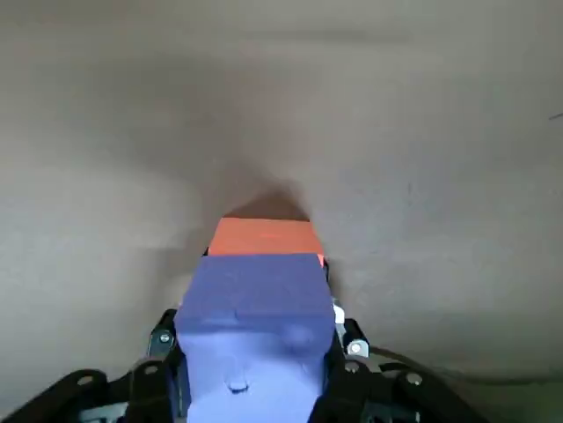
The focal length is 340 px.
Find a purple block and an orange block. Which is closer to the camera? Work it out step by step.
Purple block: pixel (255, 319), depth ≈ 11.8 cm
Orange block: pixel (237, 237), depth ≈ 20.1 cm
Depths: 11.8 < 20.1
Closer: purple block
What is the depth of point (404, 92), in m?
0.217
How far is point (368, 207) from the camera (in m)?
0.238
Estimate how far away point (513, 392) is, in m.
0.286
